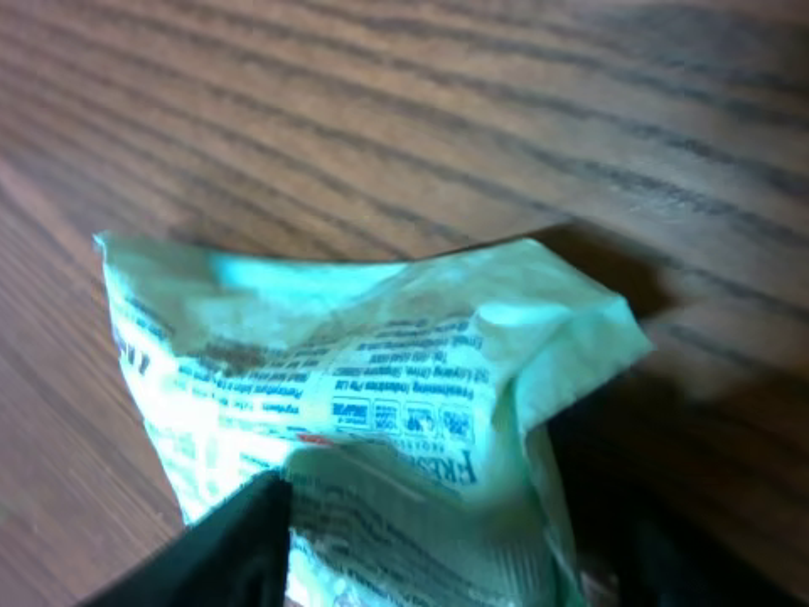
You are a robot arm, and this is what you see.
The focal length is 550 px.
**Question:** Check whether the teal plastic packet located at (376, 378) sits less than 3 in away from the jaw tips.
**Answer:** yes

